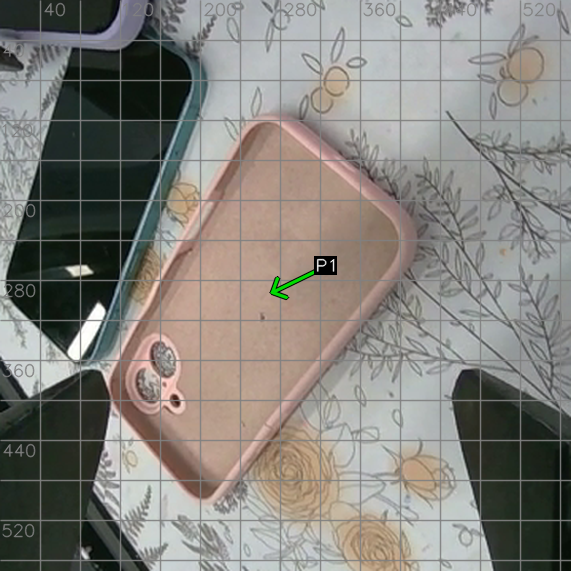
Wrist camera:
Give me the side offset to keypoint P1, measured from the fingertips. Left by 0.2 centimetres.
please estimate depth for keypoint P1 About 23.1 centimetres.
